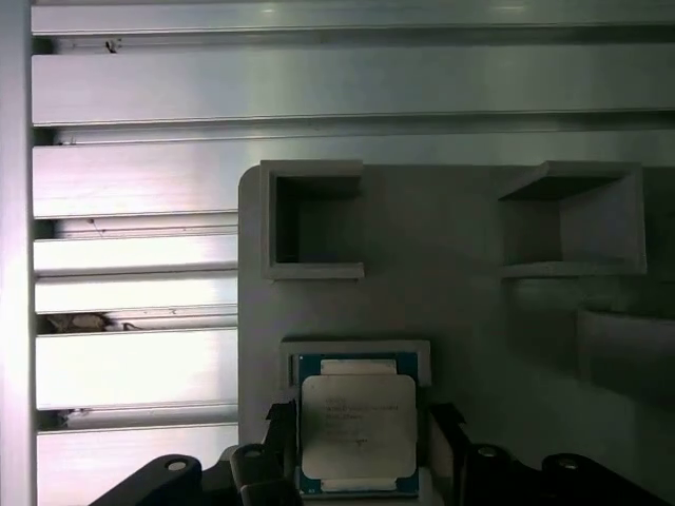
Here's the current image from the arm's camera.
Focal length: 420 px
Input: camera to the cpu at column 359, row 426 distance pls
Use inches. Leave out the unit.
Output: 6.1
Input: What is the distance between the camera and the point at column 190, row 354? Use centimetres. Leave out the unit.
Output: 17.4
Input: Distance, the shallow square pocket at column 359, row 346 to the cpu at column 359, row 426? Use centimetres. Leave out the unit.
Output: 2.9
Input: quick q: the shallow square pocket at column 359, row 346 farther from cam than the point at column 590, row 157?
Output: No
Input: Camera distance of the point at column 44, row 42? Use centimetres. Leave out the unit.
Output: 18.1
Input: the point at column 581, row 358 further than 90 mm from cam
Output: Yes
